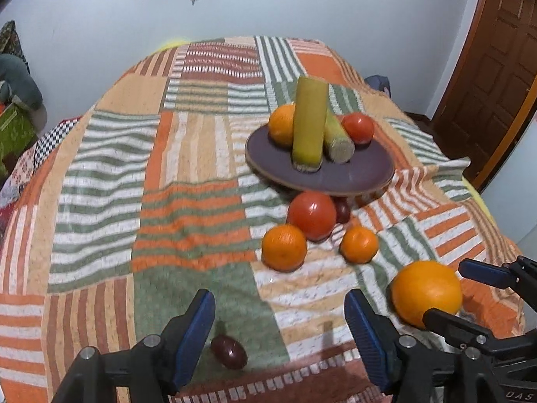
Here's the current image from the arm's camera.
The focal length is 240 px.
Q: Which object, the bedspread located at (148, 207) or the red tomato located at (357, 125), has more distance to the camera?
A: the red tomato
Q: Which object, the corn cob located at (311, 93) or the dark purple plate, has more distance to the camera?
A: the dark purple plate
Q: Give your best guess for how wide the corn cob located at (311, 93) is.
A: 3.6 centimetres
